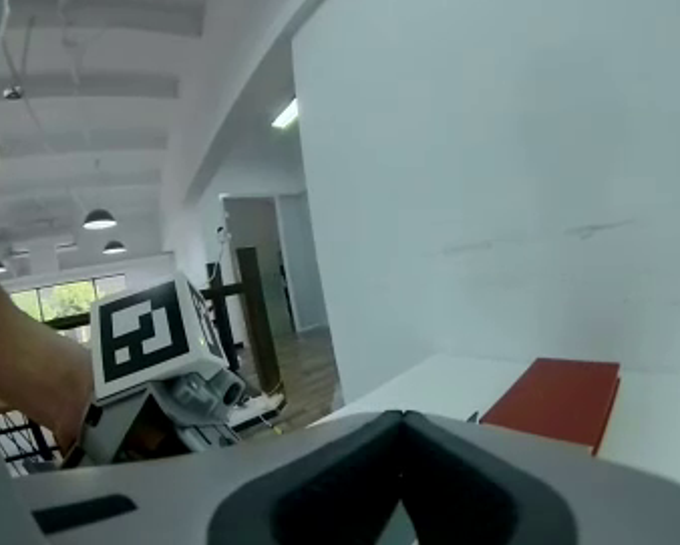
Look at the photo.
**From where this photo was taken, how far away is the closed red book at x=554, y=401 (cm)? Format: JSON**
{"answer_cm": 36.5}

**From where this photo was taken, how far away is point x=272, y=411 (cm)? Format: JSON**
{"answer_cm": 215.7}

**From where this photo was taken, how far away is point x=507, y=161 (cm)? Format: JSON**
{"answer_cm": 54.7}

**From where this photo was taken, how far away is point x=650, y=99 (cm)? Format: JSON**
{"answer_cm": 29.8}

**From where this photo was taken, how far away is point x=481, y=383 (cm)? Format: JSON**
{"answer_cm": 55.2}

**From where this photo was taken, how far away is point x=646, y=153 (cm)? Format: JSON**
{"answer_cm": 32.6}

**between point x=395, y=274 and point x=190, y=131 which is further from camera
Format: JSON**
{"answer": "point x=190, y=131"}

